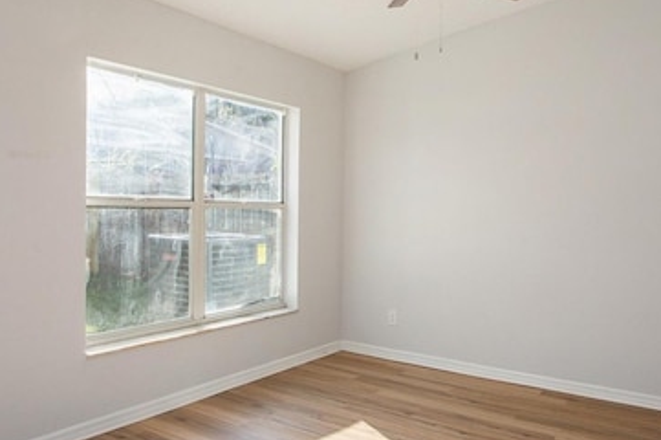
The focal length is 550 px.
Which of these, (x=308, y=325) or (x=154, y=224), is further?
(x=308, y=325)

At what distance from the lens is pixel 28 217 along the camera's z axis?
9.86ft

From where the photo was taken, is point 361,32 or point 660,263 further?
point 361,32

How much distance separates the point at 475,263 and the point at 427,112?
1.37m

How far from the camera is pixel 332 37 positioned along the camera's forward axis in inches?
176

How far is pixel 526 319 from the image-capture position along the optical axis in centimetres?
431

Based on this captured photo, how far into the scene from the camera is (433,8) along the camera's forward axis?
4091 mm

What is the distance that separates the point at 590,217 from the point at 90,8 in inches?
142

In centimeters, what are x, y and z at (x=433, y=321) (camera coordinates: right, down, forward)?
(90, 88, 480)

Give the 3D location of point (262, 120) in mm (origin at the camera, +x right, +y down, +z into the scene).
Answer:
(-567, -850, 4675)

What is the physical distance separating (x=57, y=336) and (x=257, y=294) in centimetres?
179

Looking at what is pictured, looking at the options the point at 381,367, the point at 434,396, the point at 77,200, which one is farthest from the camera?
the point at 381,367

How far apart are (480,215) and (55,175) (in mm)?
3106

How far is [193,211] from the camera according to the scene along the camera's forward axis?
4009mm

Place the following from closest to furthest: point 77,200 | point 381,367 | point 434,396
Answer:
1. point 77,200
2. point 434,396
3. point 381,367

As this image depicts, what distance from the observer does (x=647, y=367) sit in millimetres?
3811

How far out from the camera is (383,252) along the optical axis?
16.7 feet

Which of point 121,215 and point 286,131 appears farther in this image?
point 286,131

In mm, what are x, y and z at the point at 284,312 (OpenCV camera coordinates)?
(-382, 781, 4739)

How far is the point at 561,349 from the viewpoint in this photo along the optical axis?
4.16 m

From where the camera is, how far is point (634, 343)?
3.86 m

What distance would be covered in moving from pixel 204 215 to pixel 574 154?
2.79m

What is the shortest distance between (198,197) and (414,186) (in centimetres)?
191
